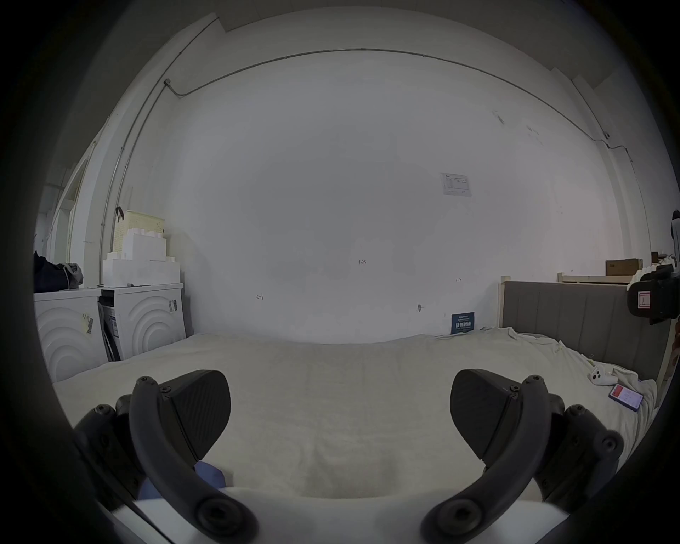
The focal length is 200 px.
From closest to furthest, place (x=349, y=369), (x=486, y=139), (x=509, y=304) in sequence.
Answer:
(x=349, y=369) < (x=509, y=304) < (x=486, y=139)

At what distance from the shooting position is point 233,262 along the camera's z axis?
4.019 ft

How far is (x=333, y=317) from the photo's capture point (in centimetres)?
117.6

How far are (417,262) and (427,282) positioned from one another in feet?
0.450

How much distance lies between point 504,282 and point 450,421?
107.4cm

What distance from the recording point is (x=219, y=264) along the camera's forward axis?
1.234 metres

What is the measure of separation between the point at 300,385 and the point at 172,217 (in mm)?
1674

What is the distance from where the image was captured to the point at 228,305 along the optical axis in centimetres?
122.4

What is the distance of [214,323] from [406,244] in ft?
4.623

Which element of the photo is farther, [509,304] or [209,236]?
[209,236]

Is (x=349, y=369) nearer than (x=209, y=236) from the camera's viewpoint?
Yes

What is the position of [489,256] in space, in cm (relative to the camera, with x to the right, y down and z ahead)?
(101.1, -10.7, 112.3)

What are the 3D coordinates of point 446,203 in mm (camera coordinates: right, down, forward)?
(691, -454, 1146)

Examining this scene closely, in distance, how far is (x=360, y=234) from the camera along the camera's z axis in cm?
117.4

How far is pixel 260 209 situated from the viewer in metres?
1.213

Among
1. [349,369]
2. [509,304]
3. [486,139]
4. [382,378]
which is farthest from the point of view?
[486,139]

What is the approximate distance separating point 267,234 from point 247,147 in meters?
0.743

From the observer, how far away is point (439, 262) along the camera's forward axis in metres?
1.146

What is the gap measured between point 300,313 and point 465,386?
3.862ft

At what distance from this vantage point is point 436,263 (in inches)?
45.15

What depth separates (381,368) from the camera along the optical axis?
0.743m

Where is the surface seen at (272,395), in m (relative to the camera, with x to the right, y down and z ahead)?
(-0.218, 0.394, 0.546)

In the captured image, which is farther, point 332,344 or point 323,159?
point 323,159
